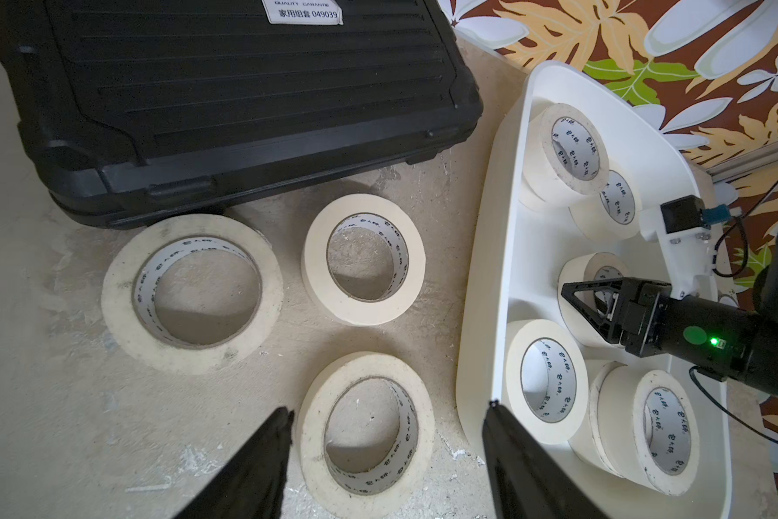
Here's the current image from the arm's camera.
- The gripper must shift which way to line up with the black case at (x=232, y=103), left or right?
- Looks like left.
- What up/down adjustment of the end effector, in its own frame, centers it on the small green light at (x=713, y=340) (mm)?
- It's 84 mm down.
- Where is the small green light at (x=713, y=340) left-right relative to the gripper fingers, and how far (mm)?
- I'd say 271 mm to the right.
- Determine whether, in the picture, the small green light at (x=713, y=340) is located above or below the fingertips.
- The small green light at (x=713, y=340) appears above the fingertips in the picture.
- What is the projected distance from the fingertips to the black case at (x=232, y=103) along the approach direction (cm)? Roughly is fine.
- 18 cm along the approach axis.
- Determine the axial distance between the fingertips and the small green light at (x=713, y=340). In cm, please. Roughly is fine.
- The small green light at (x=713, y=340): 13 cm.
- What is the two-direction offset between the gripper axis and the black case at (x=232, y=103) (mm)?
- It's 118 mm to the left and 85 mm up in the gripper's frame.
